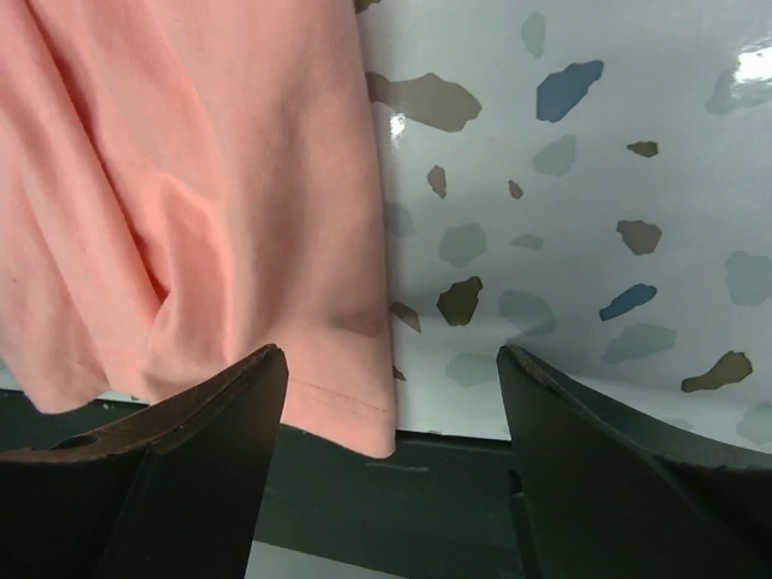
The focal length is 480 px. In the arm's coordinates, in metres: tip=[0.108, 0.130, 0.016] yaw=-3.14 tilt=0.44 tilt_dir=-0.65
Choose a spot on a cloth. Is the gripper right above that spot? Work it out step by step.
Cloth: at (191, 220)
Spot straight below the gripper: (405, 329)
Offset right in the image ≈ -0.076 m
Offset up in the image ≈ 0.029 m
Image right, in the arm's axes = (cos(yaw), sin(yaw)) = (cos(-3.14), sin(-3.14)) = (-1.000, -0.002)
Image up, in the arm's axes = (-sin(yaw), cos(yaw)) = (0.002, -1.000)
Move = offset right · image right + offset up · image up = -0.076 · (-1.000, -0.002) + 0.029 · (0.002, -1.000) = (0.076, -0.029) m
New position = tip + move = (0.108, 0.130) + (0.076, -0.029) = (0.184, 0.101) m
Distance to move = √(0.076² + (-0.029)²) = 0.081 m
Lined up (within 0.02 m)? 0.081 ≥ 0.02, so no
